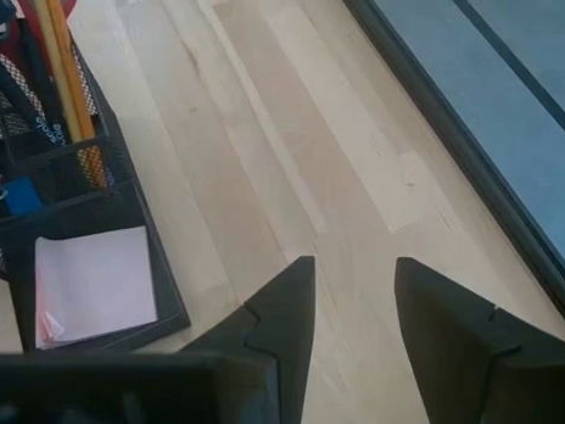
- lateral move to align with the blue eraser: Left 22.2 centimetres.
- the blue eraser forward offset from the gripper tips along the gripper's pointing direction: 17.2 centimetres.
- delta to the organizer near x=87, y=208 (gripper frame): Left 17.1 centimetres; down 3.5 centimetres; forward 16.3 centimetres.
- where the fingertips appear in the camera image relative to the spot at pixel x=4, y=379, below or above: Above.
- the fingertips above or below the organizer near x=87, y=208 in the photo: Below.
